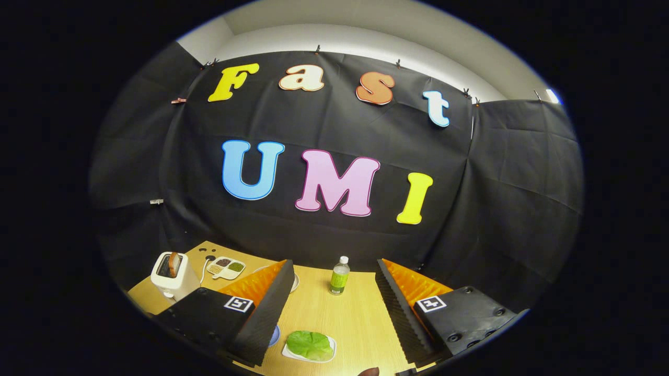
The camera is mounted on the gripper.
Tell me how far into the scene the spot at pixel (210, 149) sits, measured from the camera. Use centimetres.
69.5
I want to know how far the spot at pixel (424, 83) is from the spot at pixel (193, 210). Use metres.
1.691
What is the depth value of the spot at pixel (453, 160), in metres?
0.806
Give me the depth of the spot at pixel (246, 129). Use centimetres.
70.4
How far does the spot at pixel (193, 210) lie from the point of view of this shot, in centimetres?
75.2
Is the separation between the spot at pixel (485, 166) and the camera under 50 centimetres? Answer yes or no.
No.
